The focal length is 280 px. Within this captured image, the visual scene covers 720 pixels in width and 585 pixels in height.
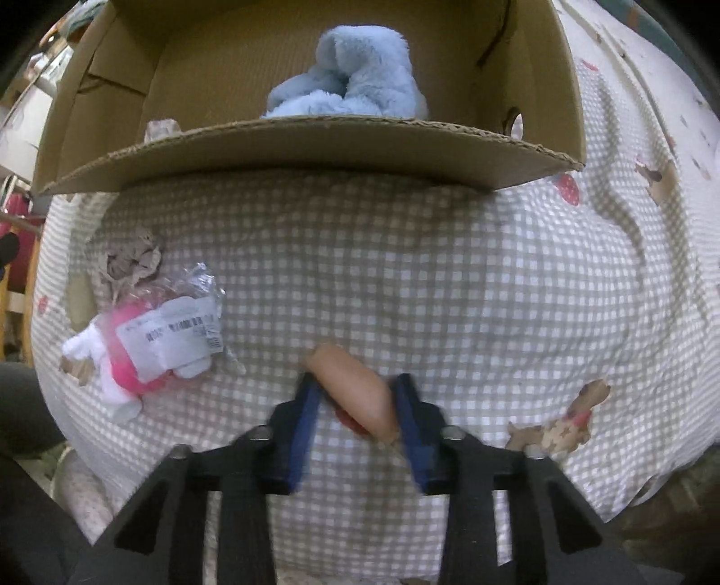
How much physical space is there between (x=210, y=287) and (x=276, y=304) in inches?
1.50

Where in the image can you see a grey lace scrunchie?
(131,257)

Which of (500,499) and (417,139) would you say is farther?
(500,499)

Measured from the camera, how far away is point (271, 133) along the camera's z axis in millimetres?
64

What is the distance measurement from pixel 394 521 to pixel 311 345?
0.317 feet

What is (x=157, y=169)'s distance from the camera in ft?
0.32

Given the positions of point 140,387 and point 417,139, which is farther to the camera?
point 140,387

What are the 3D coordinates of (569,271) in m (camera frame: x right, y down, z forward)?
(0.100, -0.019, 0.102)

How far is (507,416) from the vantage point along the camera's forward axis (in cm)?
10.8

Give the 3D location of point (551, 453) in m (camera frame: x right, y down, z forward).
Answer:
(0.106, 0.078, 0.110)

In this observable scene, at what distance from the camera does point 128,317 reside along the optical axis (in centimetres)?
9.8

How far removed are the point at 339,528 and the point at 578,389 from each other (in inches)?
5.54

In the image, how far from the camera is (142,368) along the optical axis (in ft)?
0.32

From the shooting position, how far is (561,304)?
102 mm

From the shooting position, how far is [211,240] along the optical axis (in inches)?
4.90

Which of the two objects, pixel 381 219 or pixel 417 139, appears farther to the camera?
pixel 381 219

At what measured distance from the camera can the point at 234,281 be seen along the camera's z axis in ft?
0.41

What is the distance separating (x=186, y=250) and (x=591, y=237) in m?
0.22
